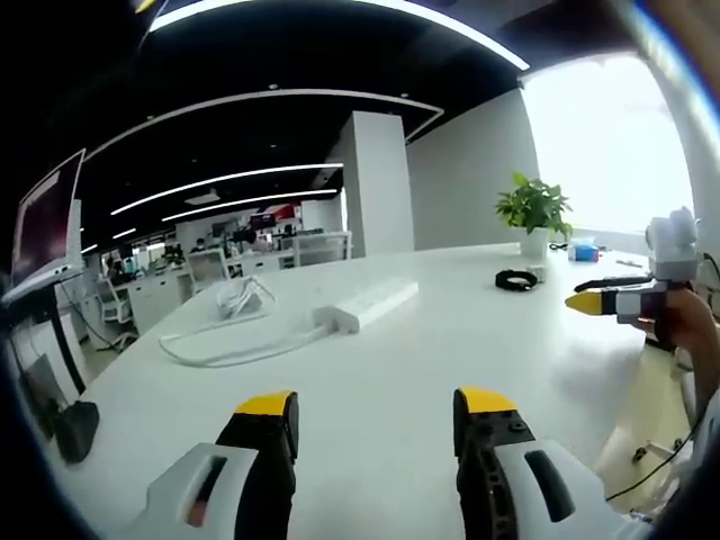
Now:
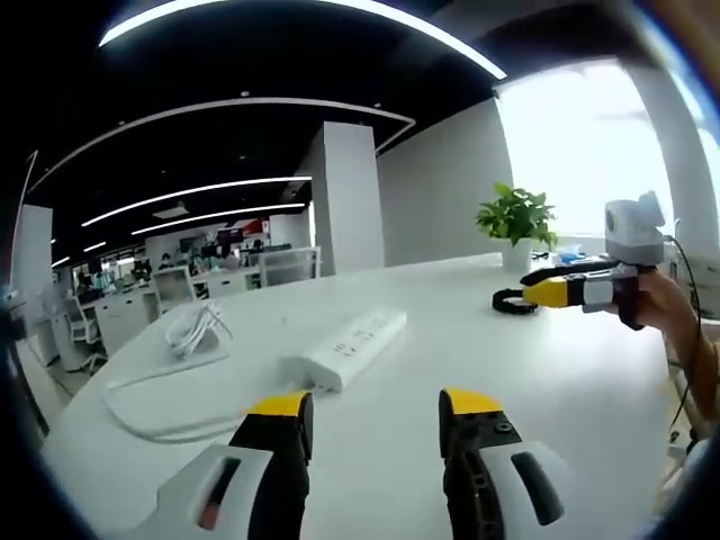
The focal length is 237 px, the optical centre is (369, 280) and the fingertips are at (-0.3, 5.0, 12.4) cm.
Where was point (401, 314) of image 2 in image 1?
[414, 283]
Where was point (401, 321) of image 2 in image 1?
[413, 288]
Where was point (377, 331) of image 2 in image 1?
[393, 290]
